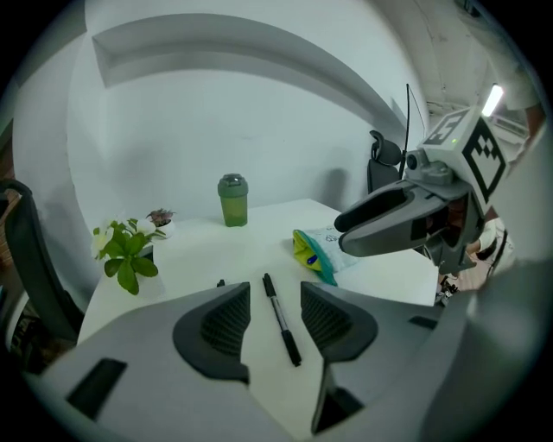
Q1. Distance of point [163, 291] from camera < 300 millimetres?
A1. Yes

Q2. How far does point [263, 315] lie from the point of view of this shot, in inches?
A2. 6.4 inches

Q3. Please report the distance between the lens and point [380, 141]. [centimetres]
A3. 45.4 centimetres

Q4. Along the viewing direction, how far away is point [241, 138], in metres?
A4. 0.470 metres

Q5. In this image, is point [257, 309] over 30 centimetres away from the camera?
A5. No

